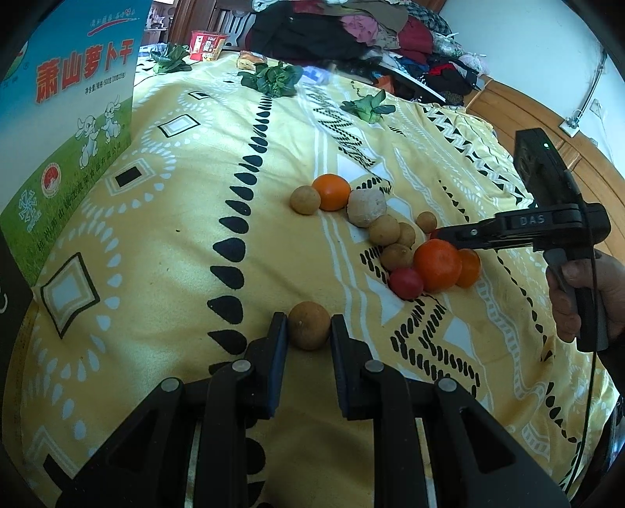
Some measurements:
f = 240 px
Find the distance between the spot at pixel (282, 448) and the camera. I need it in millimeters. 71
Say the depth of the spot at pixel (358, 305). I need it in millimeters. 133
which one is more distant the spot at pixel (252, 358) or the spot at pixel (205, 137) spot at pixel (205, 137)
